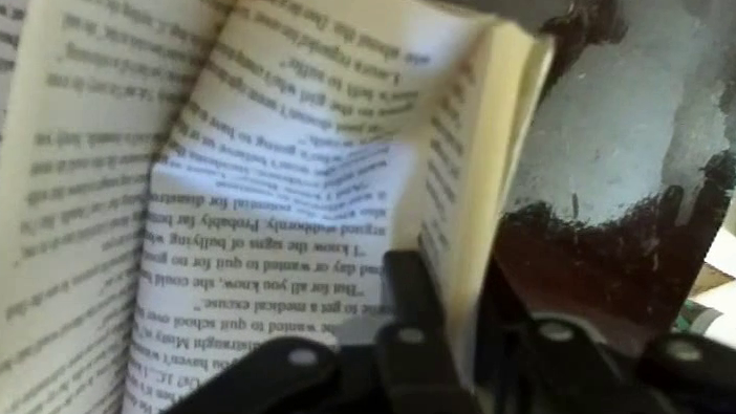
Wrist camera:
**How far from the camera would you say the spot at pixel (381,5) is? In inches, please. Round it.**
About 7 inches from the camera.

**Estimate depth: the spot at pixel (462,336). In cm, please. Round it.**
Its depth is about 15 centimeters.

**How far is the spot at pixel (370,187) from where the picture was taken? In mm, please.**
The spot at pixel (370,187) sits about 203 millimeters away.

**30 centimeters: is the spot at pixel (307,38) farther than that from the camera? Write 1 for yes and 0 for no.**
0

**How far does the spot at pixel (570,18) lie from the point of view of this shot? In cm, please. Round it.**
30 centimeters from the camera.

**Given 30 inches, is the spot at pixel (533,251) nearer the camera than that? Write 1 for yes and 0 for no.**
1

